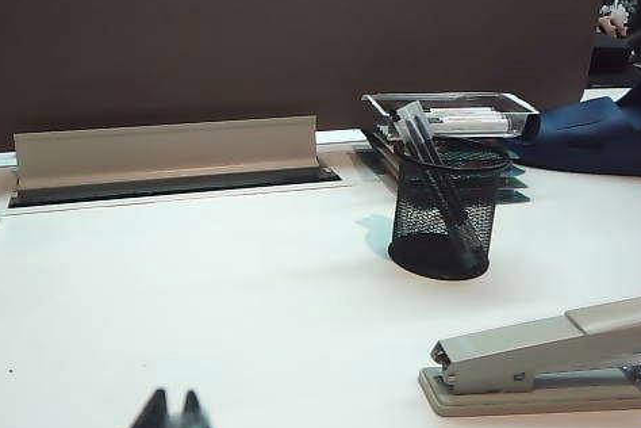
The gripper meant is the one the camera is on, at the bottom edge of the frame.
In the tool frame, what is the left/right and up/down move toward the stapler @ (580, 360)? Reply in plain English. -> Shift 20.8 centimeters to the right and 19.1 centimeters down.
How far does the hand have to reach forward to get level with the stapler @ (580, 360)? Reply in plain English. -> 19.5 centimeters ahead.
